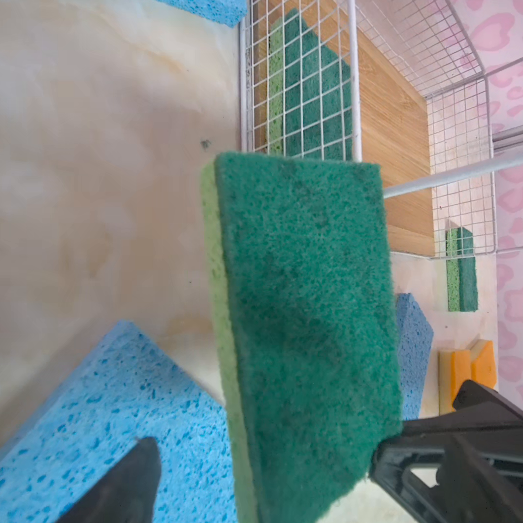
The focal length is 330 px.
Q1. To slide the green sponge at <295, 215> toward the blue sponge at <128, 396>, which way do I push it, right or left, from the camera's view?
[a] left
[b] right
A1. a

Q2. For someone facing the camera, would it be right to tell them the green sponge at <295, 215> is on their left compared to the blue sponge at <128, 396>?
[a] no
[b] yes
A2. b

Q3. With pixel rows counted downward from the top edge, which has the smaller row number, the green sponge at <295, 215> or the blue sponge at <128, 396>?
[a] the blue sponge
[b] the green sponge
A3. b

